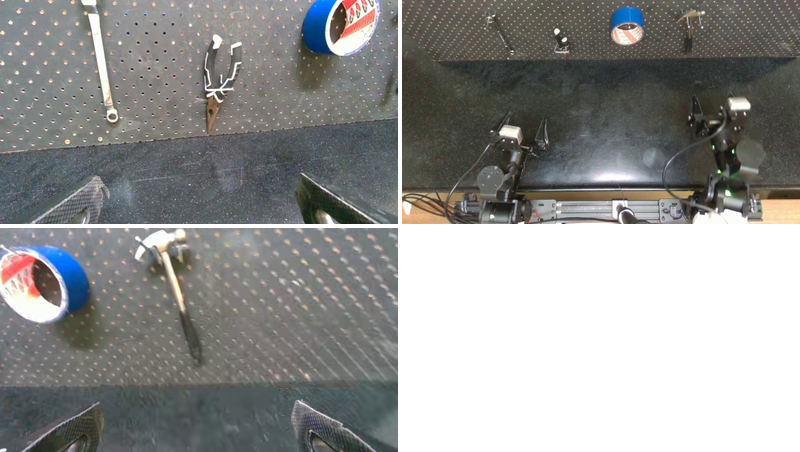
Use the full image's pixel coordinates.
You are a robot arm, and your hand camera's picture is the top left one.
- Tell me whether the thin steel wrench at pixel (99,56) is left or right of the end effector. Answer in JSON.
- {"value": "left"}
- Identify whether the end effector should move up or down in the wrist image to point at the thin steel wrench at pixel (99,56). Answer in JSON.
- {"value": "up"}
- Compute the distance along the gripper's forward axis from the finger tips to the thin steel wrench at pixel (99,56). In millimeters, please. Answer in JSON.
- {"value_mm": 213}
